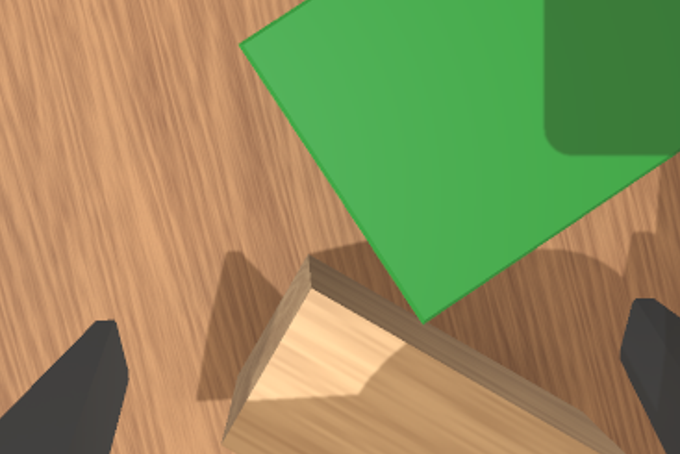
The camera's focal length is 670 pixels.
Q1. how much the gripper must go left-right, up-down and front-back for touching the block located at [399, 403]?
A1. Right: 0.6 cm, down: 1.7 cm, back: 0.3 cm.

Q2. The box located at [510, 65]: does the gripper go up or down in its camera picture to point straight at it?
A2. Up.

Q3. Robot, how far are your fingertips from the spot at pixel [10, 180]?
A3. Approx. 11.3 cm.

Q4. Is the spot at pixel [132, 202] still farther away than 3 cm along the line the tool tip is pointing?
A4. Yes.

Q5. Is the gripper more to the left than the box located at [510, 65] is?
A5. Yes.

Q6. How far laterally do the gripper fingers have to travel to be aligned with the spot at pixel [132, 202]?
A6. Left: 6.4 cm.

